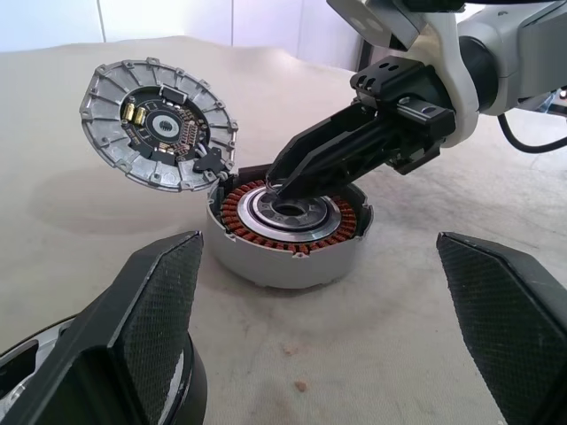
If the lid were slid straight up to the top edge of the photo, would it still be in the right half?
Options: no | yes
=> no
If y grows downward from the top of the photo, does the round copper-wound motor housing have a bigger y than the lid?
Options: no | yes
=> yes
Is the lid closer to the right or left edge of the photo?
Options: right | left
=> left
